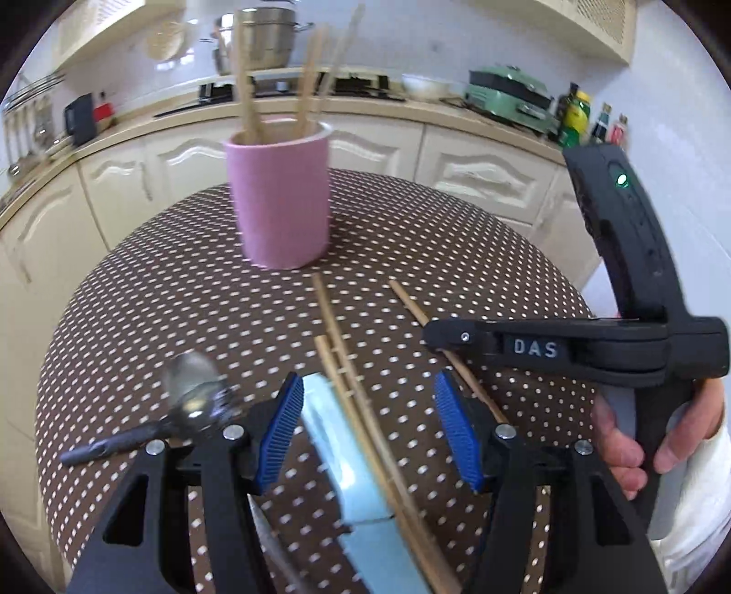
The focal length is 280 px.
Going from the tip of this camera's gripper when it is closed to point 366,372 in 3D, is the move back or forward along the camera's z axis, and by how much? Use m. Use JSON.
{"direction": "forward", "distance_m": 0.044}

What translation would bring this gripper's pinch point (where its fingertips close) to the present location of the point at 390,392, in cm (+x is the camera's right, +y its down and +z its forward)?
(1.4, 1.8, 3.7)

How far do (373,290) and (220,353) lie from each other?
0.12 metres

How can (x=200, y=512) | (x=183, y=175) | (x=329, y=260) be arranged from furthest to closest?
(x=183, y=175), (x=329, y=260), (x=200, y=512)

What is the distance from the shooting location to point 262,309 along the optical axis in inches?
7.86

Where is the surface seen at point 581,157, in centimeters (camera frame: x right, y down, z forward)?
(7.7, -5.4, 6.9)

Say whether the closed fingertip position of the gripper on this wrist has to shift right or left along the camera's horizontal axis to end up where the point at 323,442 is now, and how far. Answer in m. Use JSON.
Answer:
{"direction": "left", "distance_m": 0.023}

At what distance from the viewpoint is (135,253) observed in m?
0.23

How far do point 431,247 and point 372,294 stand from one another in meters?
0.09

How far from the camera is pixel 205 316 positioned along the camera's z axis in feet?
0.62

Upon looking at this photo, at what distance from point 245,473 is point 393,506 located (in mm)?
90

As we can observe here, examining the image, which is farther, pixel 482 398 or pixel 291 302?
pixel 291 302

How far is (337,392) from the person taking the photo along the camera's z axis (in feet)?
0.52

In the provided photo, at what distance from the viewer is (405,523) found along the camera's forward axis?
0.366ft

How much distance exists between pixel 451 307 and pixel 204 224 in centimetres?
27.1

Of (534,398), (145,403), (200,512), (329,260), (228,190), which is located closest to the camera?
(200,512)

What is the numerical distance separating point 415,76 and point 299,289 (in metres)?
0.79

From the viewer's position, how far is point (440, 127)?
56.7 cm

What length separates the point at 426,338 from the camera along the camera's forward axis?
0.19 m

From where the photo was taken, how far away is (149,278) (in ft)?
0.68

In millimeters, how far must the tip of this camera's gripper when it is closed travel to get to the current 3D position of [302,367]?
59

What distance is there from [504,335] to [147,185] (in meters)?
1.02

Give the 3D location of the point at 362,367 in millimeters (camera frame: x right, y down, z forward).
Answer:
(-4, 39, 177)

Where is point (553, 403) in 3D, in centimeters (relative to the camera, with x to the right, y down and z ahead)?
(13.6, 7.2, 16.6)

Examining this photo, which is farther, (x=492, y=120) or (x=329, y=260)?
(x=492, y=120)

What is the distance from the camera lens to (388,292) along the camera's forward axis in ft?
0.74
